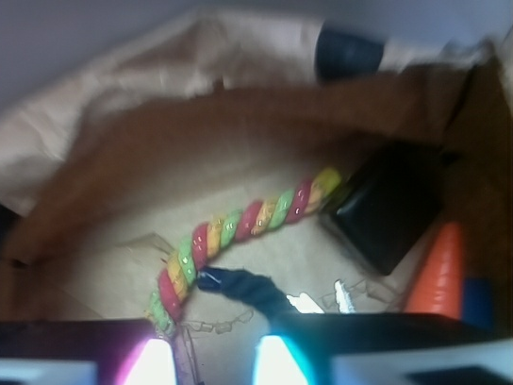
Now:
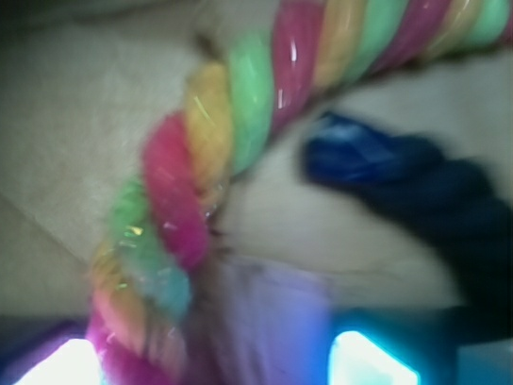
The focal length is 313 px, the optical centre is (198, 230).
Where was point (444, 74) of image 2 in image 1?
[275, 231]
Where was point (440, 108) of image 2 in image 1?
[275, 247]
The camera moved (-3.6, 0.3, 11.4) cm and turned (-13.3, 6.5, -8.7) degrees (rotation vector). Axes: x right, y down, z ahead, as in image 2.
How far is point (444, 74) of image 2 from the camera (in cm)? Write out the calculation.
In image 1: (275, 231)
Lens distortion: too large to triangulate
Depth by eye ≈ 7.4 cm
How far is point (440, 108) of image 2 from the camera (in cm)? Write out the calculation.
In image 1: (275, 247)
Lens distortion: too large to triangulate
Depth by eye ≈ 7.5 cm
